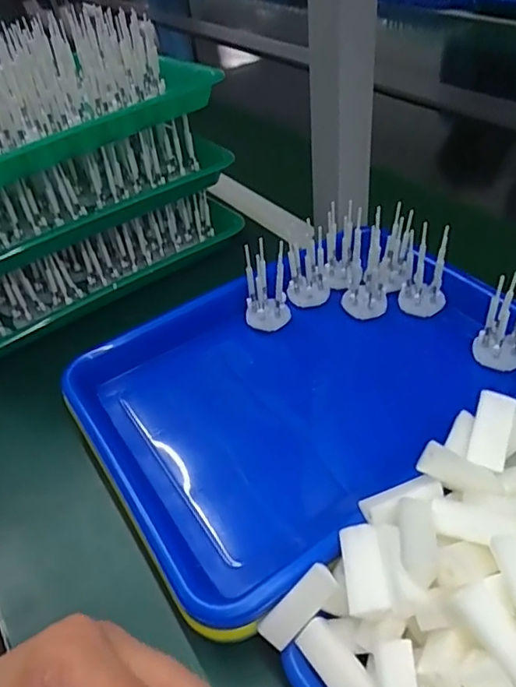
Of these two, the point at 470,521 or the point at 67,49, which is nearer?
the point at 470,521

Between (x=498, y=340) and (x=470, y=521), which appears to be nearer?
(x=470, y=521)

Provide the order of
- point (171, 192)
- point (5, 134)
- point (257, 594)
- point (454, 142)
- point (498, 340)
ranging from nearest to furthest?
point (257, 594), point (498, 340), point (5, 134), point (171, 192), point (454, 142)

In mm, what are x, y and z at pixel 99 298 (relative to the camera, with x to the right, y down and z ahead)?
(-161, -46, 550)

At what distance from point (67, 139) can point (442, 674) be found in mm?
443

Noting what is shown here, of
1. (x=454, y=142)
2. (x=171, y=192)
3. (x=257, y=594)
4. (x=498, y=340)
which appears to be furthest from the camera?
(x=454, y=142)

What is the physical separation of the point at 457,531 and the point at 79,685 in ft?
0.648

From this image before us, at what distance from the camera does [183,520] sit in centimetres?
34.2

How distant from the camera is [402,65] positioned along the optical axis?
1.627 metres

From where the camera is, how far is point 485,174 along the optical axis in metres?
1.865

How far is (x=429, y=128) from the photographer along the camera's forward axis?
1644 millimetres

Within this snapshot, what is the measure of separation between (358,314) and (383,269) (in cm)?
4.6

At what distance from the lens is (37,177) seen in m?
0.493

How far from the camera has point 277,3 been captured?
1946 millimetres

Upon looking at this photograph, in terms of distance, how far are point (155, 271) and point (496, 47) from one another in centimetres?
138.1

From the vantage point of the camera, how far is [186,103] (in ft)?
1.649

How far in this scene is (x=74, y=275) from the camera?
1.953ft

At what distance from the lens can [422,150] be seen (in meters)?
1.736

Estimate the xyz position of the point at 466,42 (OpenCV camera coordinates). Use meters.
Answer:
(0.570, -0.824, 1.482)

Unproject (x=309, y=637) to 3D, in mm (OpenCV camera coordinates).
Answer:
(27, 153, 282)

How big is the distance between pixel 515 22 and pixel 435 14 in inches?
7.86

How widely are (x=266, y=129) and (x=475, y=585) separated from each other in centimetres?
119.4

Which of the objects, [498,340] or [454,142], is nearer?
[498,340]
